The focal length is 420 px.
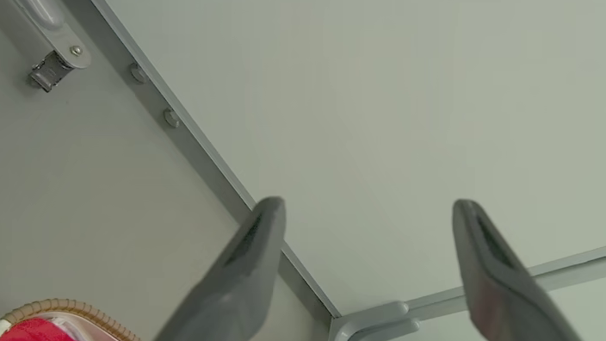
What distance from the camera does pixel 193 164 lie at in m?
0.837

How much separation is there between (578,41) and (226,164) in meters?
0.602

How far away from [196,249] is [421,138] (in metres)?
0.436

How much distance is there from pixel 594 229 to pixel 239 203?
27.71 inches

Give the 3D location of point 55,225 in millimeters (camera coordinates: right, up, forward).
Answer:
(-314, -70, 566)

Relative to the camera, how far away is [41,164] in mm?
582

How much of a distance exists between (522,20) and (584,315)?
0.661 m

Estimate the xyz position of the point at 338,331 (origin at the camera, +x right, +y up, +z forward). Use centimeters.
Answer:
(8.1, -36.2, 92.6)

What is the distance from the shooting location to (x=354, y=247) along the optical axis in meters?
0.837

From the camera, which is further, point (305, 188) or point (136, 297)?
point (305, 188)

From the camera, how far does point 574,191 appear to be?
2.233 feet

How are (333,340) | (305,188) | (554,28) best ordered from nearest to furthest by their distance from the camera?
(554,28)
(305,188)
(333,340)

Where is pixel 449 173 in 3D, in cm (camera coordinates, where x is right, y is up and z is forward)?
(25.8, -0.5, 71.1)

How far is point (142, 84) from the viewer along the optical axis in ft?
2.609

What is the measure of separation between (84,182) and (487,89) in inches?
23.89

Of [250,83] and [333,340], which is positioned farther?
[333,340]

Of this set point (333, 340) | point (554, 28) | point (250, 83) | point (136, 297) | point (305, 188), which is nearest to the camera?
point (554, 28)

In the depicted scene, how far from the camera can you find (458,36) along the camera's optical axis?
59.0 centimetres

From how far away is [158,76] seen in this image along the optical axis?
2.369 feet

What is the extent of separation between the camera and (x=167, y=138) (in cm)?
80.1

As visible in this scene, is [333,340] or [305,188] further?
[333,340]

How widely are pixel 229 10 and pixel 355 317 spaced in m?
0.679

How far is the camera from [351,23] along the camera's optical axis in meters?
0.613
